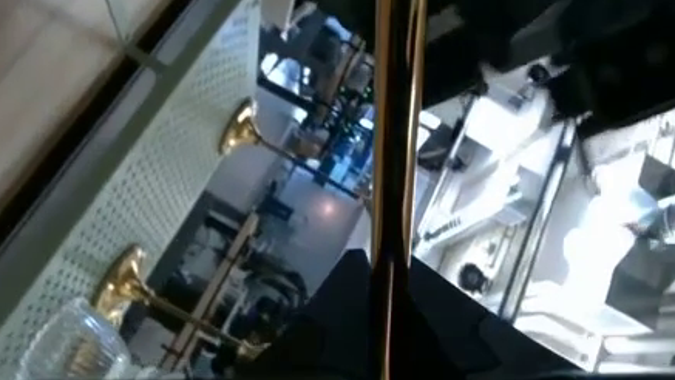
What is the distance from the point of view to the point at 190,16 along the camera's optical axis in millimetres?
607

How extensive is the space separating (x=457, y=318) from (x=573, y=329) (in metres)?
3.217

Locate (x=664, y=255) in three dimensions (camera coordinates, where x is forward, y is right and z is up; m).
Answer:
(2.638, 1.741, -0.349)

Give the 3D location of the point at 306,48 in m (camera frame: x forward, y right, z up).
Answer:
(3.527, -0.217, 0.992)

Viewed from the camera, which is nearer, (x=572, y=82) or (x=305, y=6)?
(x=572, y=82)

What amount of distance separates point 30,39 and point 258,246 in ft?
10.270

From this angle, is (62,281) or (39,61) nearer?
(62,281)

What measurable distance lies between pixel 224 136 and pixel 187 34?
0.182 metres

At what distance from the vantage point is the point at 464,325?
0.071 metres

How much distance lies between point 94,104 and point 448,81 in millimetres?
450

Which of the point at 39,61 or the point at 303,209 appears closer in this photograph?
the point at 39,61

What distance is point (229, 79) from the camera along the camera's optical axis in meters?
0.425

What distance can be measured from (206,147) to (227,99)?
0.166ft

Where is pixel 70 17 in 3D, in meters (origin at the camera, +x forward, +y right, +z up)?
(0.435, -0.233, 0.150)

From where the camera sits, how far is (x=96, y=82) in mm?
529

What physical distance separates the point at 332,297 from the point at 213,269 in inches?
131.42

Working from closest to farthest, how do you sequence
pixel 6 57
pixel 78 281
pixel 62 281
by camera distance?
1. pixel 62 281
2. pixel 78 281
3. pixel 6 57

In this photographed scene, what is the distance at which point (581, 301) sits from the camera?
2742 millimetres

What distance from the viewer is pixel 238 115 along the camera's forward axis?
506mm

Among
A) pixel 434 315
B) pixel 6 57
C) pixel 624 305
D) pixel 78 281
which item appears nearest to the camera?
pixel 434 315

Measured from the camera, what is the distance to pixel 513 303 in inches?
121.18

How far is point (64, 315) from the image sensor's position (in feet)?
1.049

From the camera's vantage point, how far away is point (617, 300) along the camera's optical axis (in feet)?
8.509
